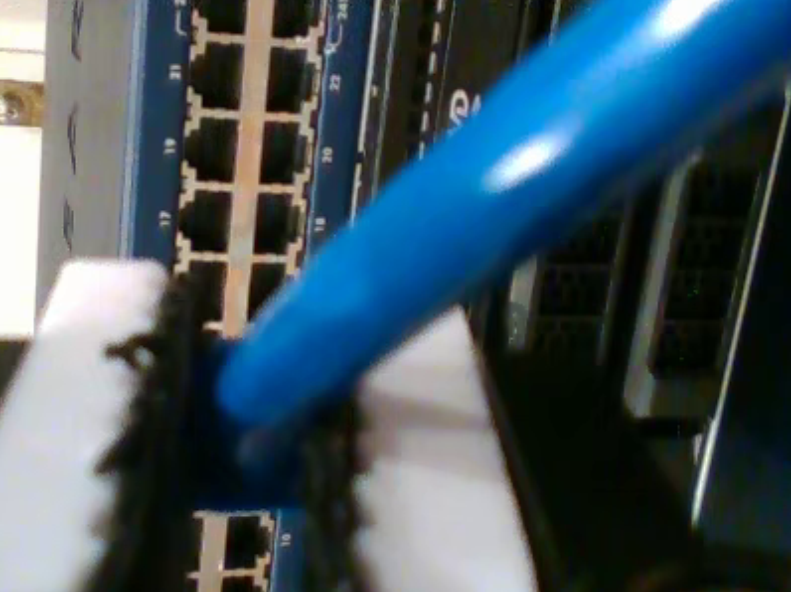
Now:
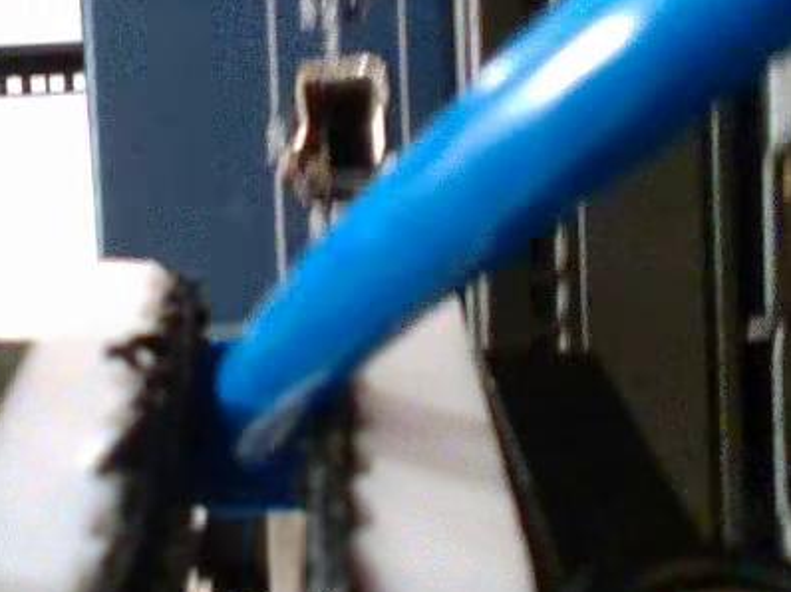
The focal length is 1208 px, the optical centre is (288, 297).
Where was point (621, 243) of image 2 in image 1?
out of view
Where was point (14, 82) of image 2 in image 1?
out of view
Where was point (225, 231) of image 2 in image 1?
out of view
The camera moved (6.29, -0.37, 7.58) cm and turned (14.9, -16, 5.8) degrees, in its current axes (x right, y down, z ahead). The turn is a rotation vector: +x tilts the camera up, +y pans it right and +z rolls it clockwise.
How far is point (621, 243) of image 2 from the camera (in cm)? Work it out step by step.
In image 1: out of view, so can't triangulate
Depth ≈ 14.1 cm
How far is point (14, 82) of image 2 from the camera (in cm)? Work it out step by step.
In image 1: out of view, so can't triangulate
Depth ≈ 83.9 cm
